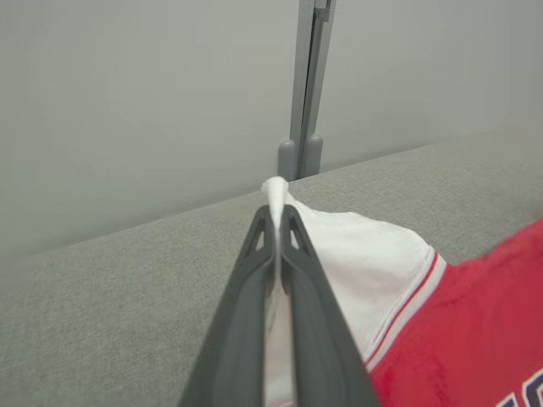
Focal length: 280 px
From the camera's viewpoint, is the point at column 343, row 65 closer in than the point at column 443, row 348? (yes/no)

No

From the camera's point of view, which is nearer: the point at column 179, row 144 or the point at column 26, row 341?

point at column 26, row 341

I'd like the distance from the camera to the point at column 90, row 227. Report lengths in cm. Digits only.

56.7

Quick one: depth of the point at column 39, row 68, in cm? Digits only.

36.8

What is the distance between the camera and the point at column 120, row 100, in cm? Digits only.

43.3

